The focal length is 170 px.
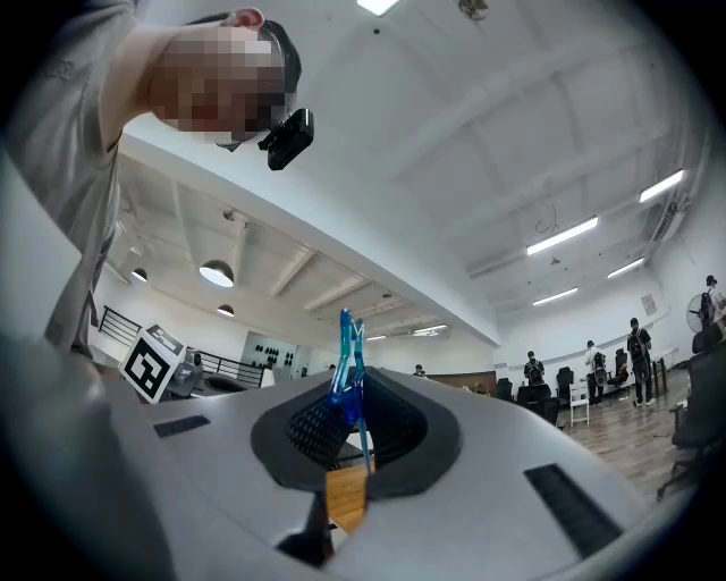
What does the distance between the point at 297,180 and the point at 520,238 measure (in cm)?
348.7

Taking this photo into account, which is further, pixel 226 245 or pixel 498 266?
pixel 226 245

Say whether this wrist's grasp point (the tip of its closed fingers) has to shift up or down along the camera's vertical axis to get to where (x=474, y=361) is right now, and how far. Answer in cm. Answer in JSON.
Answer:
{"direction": "down", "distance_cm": 228.7}

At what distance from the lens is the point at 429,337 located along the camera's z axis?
5989 millimetres

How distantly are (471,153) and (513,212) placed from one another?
3.772 feet

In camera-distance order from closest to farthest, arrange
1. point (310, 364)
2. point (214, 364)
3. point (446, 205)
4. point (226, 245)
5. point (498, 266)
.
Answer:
point (446, 205) → point (498, 266) → point (226, 245) → point (214, 364) → point (310, 364)

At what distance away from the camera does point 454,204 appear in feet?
7.659

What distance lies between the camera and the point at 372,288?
456.5 cm

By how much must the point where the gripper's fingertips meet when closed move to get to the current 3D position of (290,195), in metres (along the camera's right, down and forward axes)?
(-0.496, -0.686, 0.946)

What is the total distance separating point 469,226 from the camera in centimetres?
244.3

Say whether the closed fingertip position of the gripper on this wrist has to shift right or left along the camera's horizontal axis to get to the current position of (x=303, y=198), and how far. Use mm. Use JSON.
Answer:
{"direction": "left", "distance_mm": 428}

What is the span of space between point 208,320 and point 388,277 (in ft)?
20.745

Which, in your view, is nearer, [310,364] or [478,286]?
[478,286]

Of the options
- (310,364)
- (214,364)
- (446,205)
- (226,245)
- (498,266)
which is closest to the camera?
(446,205)

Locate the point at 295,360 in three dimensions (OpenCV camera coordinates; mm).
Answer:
(-2980, 3199, 6877)

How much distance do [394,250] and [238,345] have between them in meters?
6.232

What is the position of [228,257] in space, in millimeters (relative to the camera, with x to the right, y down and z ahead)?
(-3687, -823, 3940)

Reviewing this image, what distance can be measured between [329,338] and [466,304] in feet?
19.258

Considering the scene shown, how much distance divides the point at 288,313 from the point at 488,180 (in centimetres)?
697.5

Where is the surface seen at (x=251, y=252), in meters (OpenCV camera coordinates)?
(-2.902, -0.896, 3.926)

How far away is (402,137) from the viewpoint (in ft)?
5.553

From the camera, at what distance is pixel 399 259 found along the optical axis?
5.386ft

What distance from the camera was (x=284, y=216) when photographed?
3.358 ft

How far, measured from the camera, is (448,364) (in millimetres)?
5168

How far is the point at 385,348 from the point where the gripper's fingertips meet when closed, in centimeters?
769.2

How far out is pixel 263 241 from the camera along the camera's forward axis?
3.548m

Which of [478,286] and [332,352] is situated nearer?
[478,286]
